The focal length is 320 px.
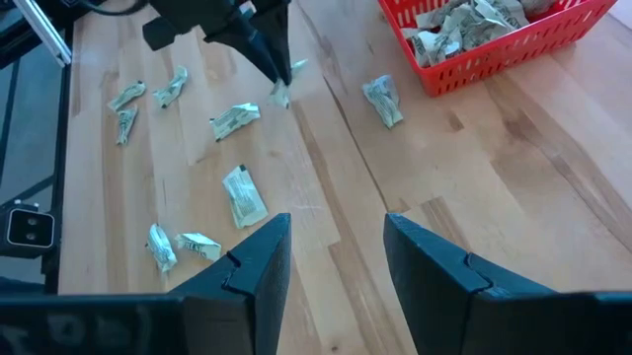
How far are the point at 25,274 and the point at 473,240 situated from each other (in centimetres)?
46.9

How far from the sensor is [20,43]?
589mm

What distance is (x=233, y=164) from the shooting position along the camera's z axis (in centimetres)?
33.3

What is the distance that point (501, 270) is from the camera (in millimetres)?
68

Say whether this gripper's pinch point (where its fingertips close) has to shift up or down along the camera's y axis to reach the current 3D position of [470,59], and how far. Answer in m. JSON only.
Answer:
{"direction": "up", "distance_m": 0.103}

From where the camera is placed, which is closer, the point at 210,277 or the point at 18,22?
the point at 210,277

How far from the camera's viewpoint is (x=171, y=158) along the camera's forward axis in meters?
0.37

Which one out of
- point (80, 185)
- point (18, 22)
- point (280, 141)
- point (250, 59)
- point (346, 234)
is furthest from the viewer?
point (18, 22)

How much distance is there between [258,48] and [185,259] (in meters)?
0.21

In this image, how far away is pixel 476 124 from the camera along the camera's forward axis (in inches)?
10.36

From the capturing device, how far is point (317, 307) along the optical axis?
9.93 inches

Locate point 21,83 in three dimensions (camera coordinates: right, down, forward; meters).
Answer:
(-2.268, -0.721, 2.471)

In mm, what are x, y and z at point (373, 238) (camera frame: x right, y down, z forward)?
(48, 49, 257)

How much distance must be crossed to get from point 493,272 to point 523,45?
0.790 feet

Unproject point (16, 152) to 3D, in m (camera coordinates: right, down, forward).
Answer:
(-1.988, -0.159, 2.129)

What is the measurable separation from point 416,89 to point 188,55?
0.998 feet

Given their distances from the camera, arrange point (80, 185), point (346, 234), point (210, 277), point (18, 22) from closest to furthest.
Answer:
point (210, 277) → point (346, 234) → point (80, 185) → point (18, 22)

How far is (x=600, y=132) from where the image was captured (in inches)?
9.05

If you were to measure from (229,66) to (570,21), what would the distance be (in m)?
0.33

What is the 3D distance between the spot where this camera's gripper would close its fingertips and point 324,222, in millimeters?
168

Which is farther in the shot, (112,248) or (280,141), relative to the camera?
(112,248)

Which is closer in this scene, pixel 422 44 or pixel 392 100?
pixel 422 44

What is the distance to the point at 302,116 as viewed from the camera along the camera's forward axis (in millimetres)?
325

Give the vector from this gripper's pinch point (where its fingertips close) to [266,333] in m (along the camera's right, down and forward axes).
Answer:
(-0.021, 0.017, -0.037)

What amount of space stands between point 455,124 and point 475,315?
0.24 meters

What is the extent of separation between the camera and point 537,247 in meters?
0.22

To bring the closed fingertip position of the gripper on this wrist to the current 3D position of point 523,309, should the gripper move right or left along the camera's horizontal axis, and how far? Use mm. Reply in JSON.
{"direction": "right", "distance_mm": 21}
